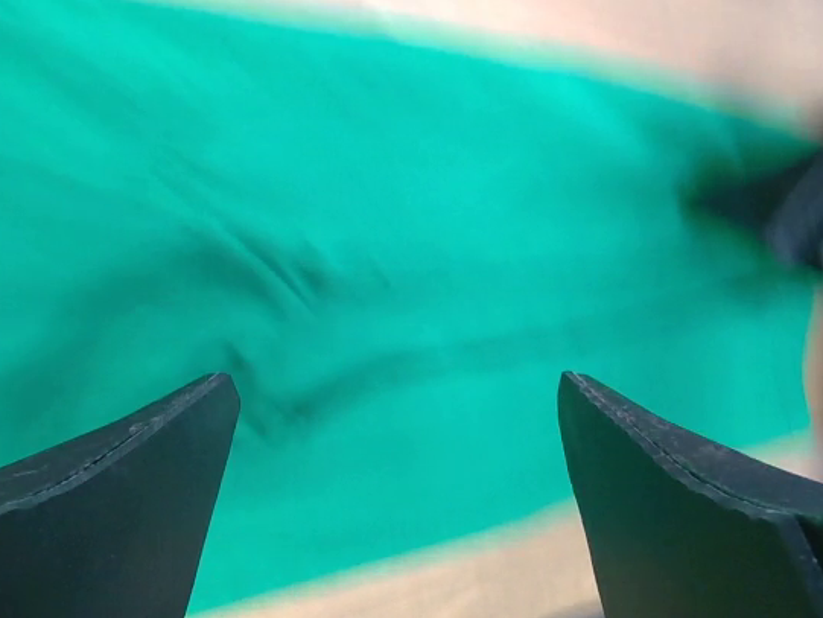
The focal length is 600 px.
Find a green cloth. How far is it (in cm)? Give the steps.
Pixel: (387, 230)
Edges: (320, 576), (387, 38)
Span in pixels = sqrt((387 - 320)**2 + (576 - 38)**2) = 542 px
Real span ~ 24.7 cm
Depth = focal length * real span / span in pixels = 600 * 24.7 / 542 = 27.3 cm
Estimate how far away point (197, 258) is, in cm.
23.5
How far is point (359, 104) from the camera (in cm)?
25.8
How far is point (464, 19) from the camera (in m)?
0.276
